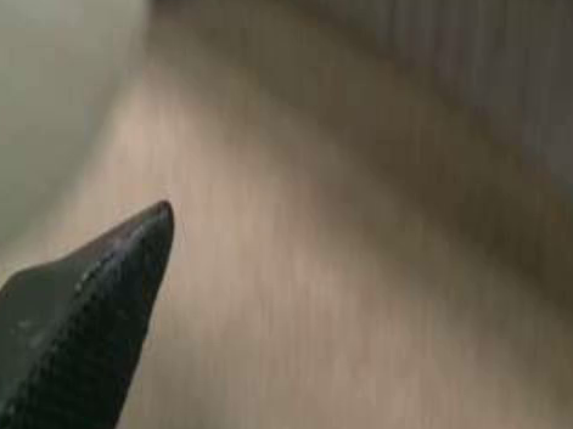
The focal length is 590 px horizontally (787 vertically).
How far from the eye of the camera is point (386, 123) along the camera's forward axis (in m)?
0.509

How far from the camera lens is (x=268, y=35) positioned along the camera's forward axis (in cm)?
60.9

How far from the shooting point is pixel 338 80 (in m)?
0.553

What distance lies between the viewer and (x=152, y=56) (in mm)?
611
